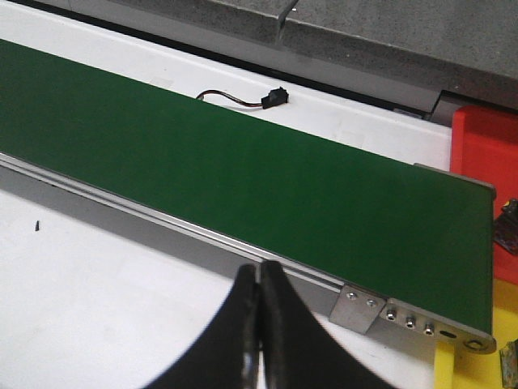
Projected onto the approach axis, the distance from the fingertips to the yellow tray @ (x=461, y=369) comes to 167 mm.
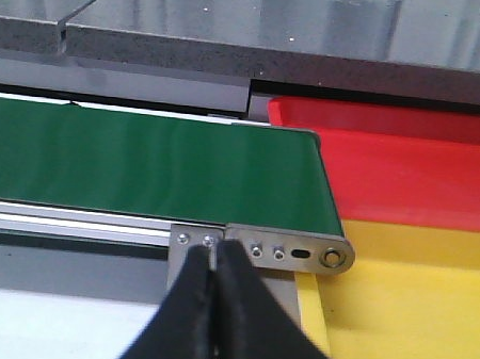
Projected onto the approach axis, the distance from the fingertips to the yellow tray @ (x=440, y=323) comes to 196 mm.
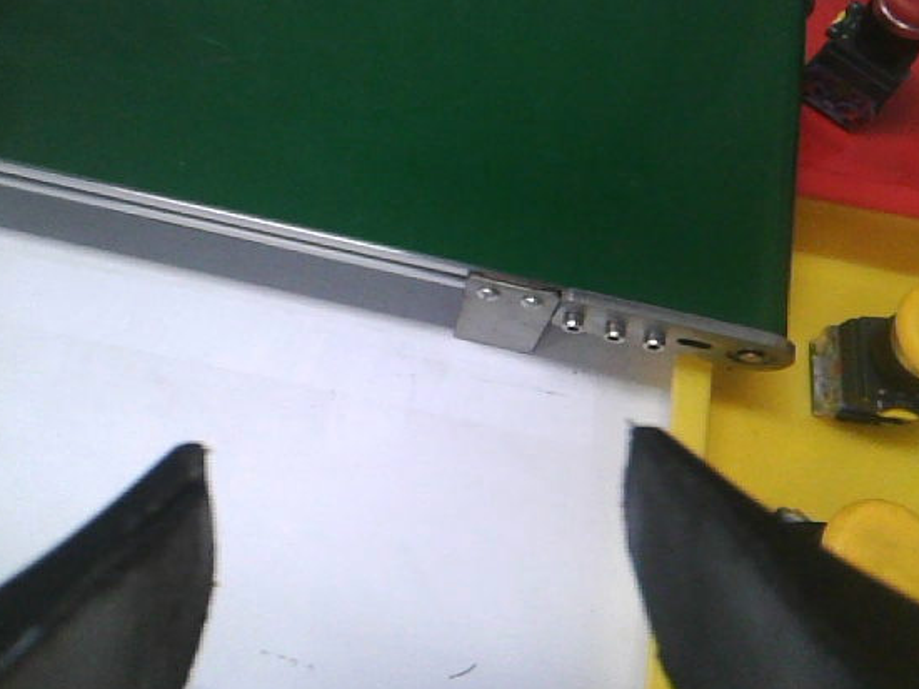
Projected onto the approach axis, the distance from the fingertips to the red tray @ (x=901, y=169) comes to 276 mm.
